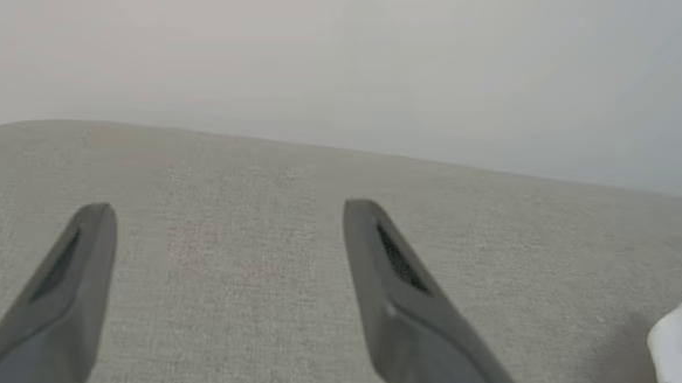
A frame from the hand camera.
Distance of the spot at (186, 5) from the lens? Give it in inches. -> 20.6 inches.
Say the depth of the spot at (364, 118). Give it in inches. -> 24.9 inches.
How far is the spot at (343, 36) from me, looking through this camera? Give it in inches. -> 22.4 inches.
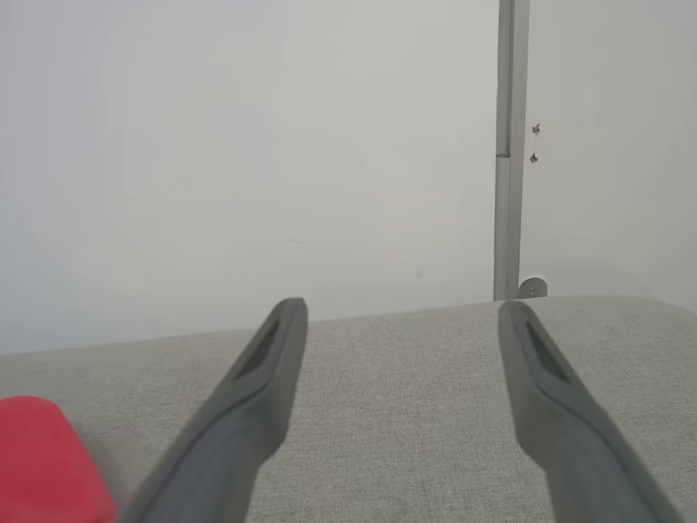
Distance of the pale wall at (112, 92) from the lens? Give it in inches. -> 20.4 inches.
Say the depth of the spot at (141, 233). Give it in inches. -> 23.2 inches.
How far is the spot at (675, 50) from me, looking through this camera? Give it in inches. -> 22.9 inches.
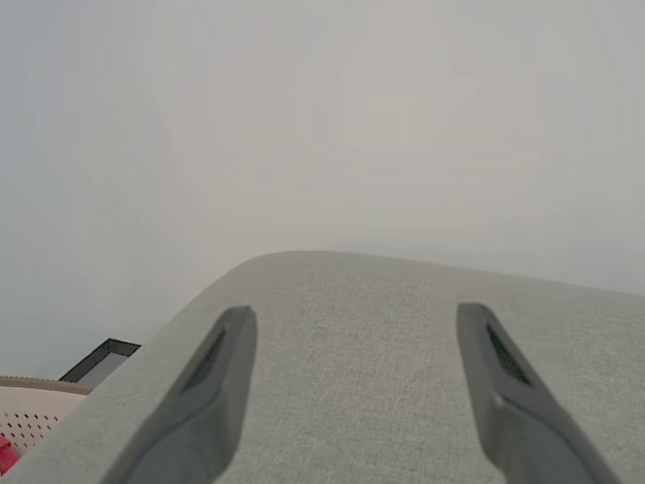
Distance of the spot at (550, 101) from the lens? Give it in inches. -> 19.3 inches.
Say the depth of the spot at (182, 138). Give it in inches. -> 24.7 inches.
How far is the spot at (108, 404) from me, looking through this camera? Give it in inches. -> 12.7 inches.
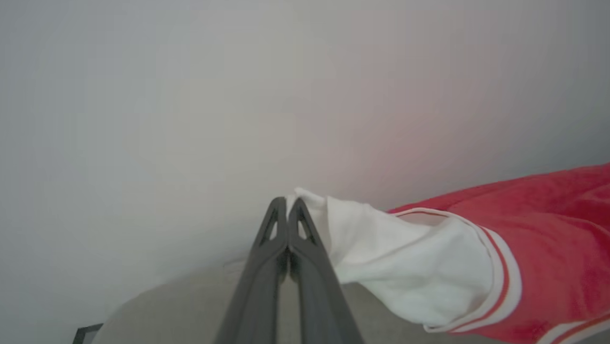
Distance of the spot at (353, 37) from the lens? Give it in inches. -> 10.3 inches.
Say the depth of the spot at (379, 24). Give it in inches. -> 10.1 inches.
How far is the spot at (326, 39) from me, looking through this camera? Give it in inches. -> 10.2 inches.
